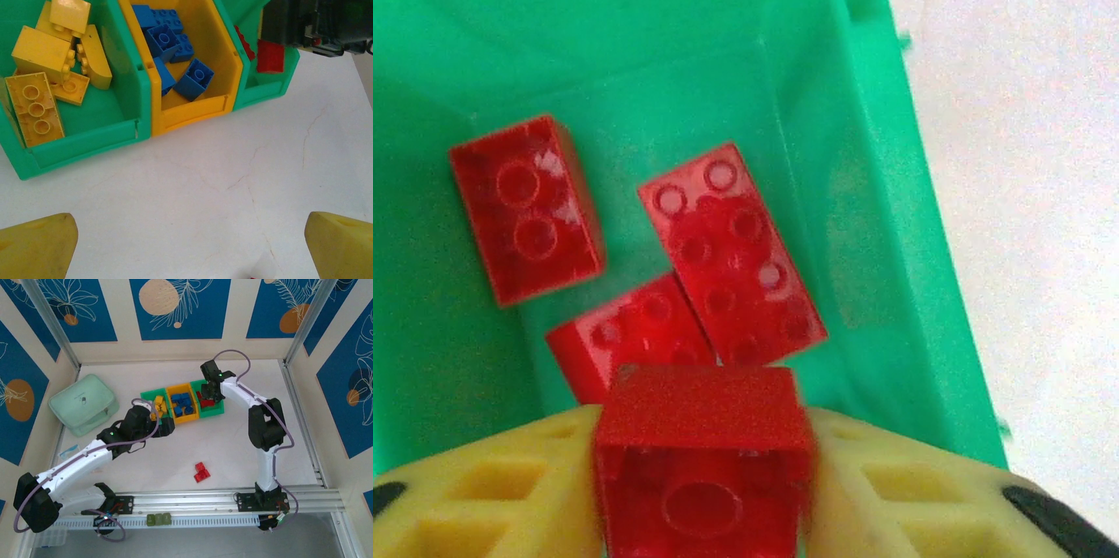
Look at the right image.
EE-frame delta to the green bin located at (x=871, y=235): right: 3.3 centimetres, up: 2.8 centimetres, forward: 2.5 centimetres
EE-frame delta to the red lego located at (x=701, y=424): left: 0.1 centimetres, up: 1.3 centimetres, back: 1.1 centimetres
